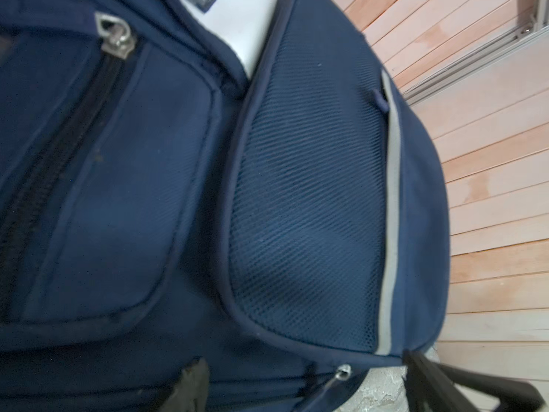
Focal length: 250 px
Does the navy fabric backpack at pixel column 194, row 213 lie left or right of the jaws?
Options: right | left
left

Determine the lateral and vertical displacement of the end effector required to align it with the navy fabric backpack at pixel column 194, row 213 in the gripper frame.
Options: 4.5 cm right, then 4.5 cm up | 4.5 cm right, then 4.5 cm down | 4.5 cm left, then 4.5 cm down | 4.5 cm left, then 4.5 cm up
4.5 cm left, then 4.5 cm up

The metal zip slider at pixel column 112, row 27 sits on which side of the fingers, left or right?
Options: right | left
left

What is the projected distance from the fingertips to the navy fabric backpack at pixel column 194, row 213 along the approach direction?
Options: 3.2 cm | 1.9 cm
3.2 cm

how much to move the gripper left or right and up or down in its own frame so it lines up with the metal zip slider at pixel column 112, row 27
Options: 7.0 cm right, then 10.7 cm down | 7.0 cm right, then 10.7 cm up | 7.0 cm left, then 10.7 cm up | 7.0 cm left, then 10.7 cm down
7.0 cm left, then 10.7 cm up

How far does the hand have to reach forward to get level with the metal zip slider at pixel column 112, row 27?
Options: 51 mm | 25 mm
51 mm

